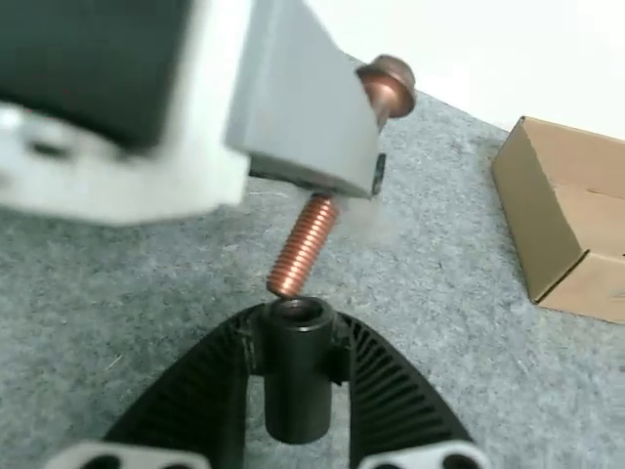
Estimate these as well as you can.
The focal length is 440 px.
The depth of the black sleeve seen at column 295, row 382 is 4.3 inches.
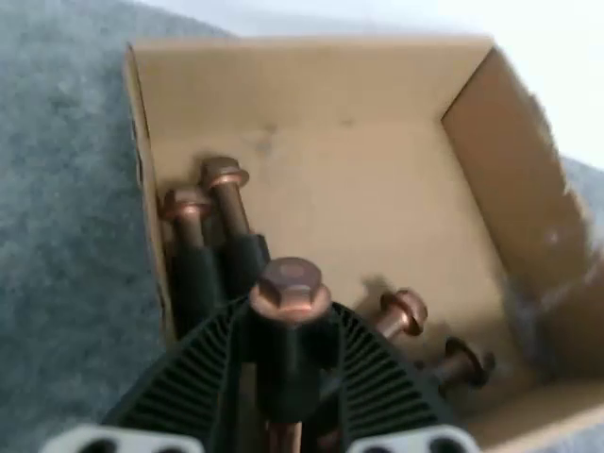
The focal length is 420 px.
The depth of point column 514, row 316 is 7.7 inches.
